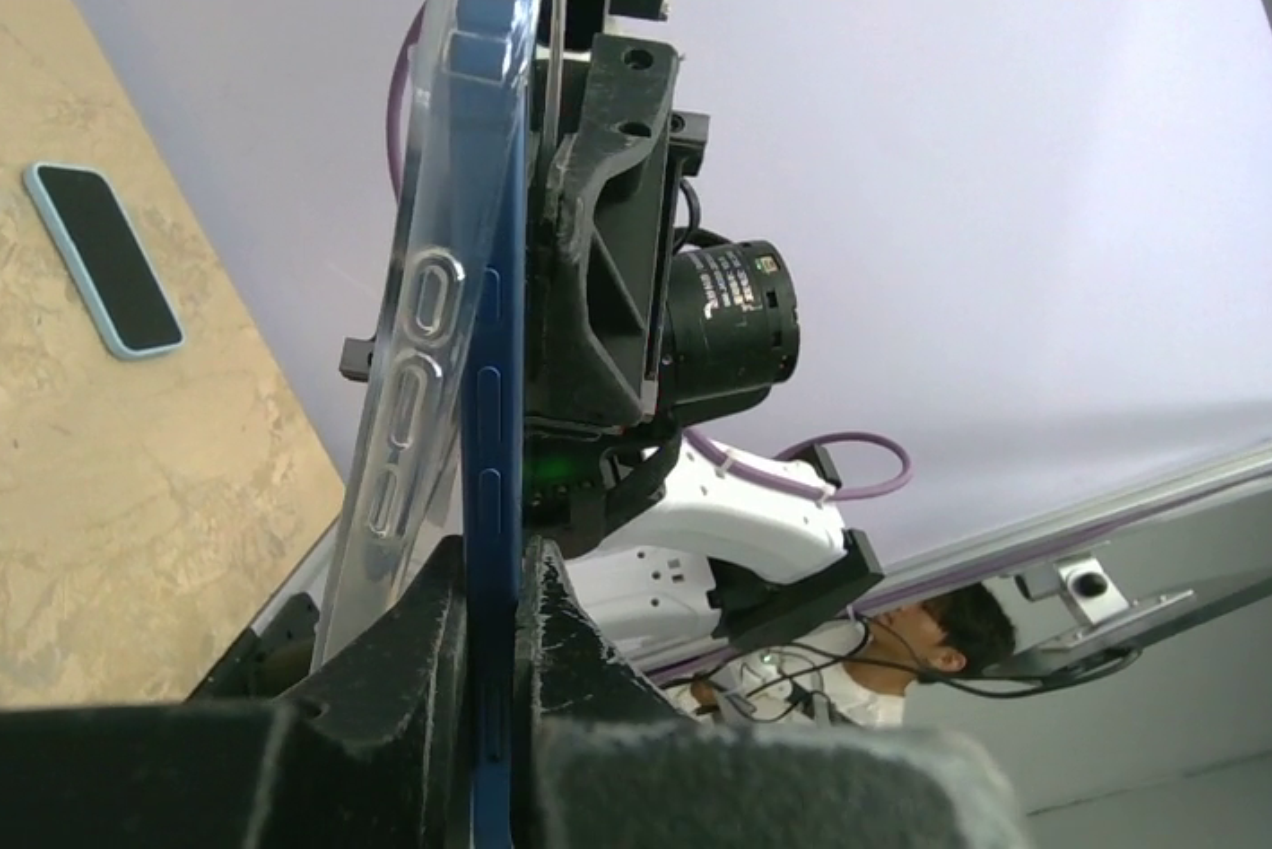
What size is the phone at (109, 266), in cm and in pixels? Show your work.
Actual size: about 15.5 cm
Opposite edges: (57, 164), (155, 356)
Apparent size = sqrt((155 - 57)^2 + (356 - 164)^2) = 216 px
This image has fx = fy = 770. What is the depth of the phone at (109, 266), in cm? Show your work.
Distance from the camera = focal length * actual size / apparent size = 770 * 15.5 / 216 = 55.3 cm
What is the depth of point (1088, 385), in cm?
71.1
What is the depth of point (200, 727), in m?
0.03
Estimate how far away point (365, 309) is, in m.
0.76
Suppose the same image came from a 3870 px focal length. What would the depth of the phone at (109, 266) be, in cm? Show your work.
Distance from the camera = focal length * actual size / apparent size = 3870 * 15.5 / 216 = 277.7 cm
